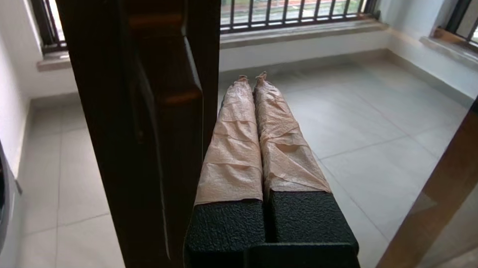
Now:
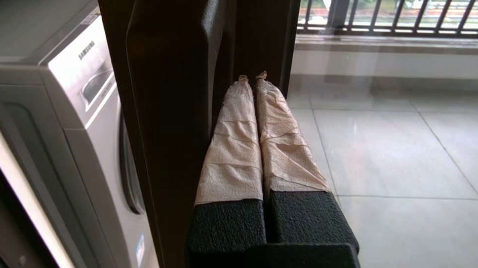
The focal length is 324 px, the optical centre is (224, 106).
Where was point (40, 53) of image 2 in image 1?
out of view
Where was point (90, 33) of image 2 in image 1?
out of view
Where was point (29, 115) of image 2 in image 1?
out of view
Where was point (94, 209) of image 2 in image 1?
out of view
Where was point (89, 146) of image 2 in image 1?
out of view
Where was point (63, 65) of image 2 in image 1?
out of view
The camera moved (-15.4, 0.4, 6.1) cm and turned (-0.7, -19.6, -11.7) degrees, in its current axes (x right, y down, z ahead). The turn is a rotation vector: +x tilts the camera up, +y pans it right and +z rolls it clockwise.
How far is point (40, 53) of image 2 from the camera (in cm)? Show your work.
In image 1: out of view, so can't triangulate
Estimated depth ~ 52.9 cm
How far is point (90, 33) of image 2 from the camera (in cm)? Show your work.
In image 1: out of view, so can't triangulate
Estimated depth ~ 62.7 cm
